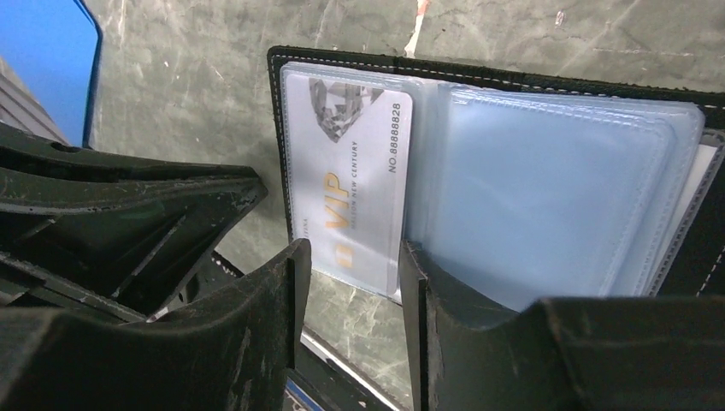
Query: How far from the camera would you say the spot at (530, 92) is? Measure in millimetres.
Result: About 98 millimetres from the camera.
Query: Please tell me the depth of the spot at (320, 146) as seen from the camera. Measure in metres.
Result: I'd say 0.146 metres.
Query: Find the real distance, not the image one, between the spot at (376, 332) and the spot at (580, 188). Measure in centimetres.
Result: About 12.7 centimetres apart.
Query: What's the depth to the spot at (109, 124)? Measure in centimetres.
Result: Estimated at 28.5 centimetres.
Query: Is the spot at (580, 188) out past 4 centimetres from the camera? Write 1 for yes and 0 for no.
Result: 1
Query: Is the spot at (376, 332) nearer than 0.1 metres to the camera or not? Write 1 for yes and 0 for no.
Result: 0
